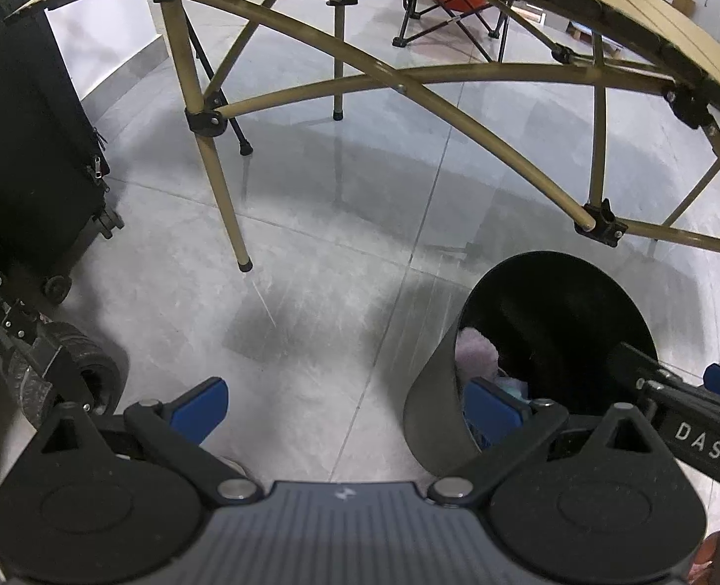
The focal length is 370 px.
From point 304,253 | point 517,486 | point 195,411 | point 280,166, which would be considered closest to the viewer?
point 517,486

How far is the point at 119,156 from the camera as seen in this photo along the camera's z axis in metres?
0.717

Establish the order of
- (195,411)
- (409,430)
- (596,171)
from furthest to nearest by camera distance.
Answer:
(409,430) → (596,171) → (195,411)

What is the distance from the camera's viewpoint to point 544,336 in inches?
16.12

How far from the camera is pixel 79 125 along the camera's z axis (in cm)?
42.7

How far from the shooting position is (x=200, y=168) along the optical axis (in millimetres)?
694

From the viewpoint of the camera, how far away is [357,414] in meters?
0.499

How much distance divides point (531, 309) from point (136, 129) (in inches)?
37.85

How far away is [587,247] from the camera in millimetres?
654

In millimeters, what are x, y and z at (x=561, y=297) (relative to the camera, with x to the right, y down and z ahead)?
(211, 5, 347)

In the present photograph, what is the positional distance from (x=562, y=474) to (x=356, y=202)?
0.642 m

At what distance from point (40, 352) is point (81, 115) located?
391 millimetres

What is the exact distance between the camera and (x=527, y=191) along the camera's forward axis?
70.8 centimetres

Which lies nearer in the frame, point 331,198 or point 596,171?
point 596,171

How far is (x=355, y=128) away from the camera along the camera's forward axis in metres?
0.761

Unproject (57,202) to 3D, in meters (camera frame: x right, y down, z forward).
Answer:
(-0.495, -0.149, 0.442)

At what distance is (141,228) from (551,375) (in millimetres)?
738

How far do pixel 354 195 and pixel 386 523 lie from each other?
660 millimetres

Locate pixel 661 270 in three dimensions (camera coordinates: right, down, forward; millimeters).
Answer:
(703, -49, 646)

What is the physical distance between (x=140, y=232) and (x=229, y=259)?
0.211 meters

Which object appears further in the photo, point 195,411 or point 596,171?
point 596,171

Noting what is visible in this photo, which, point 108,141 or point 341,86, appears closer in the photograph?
point 341,86

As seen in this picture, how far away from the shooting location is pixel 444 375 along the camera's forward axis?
27.2 centimetres
